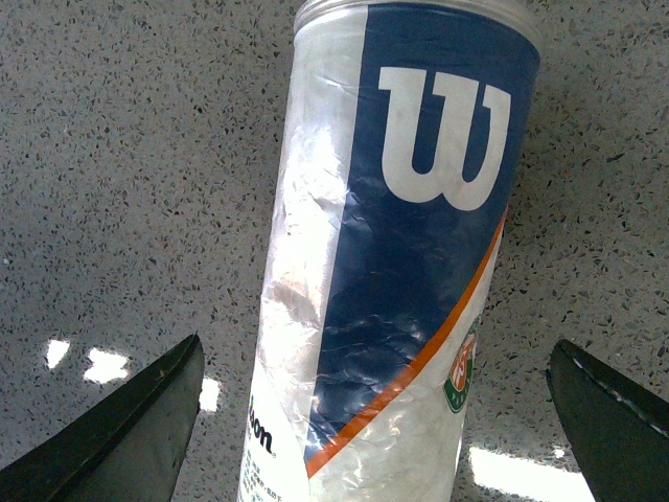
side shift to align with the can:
0.007 meters right
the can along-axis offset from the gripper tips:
0.008 meters
